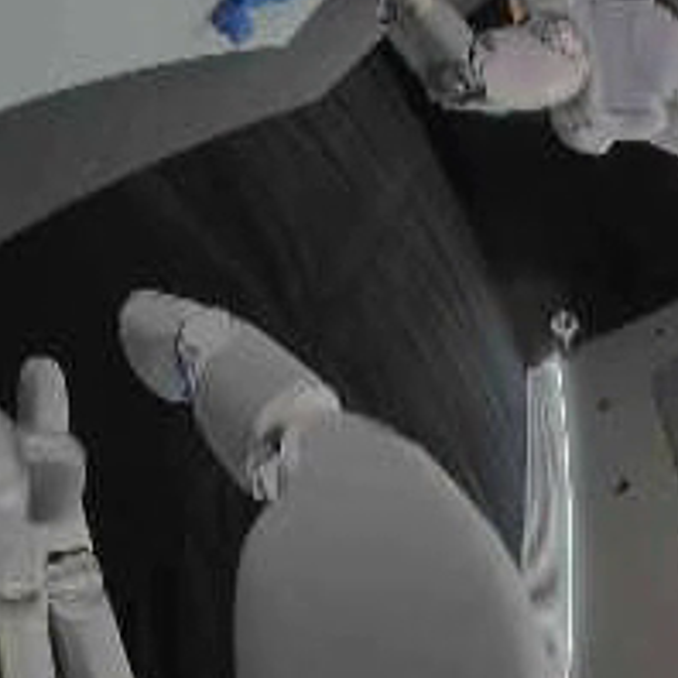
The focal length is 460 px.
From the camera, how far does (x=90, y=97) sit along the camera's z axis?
0.797 ft

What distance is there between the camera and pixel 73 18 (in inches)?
6.31

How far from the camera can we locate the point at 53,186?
27.7 cm

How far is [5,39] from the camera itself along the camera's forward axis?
133mm

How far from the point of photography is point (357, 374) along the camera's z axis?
1302mm

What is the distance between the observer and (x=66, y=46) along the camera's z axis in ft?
0.557

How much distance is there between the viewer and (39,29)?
147mm

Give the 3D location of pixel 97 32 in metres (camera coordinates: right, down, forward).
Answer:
(-0.099, -0.121, 0.183)

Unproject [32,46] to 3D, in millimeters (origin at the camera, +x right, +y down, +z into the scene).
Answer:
(-112, -104, 150)

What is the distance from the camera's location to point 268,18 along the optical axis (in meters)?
0.336

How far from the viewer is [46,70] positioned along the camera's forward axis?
16.9 cm

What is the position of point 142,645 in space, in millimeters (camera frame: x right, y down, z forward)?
(-244, 326, 510)
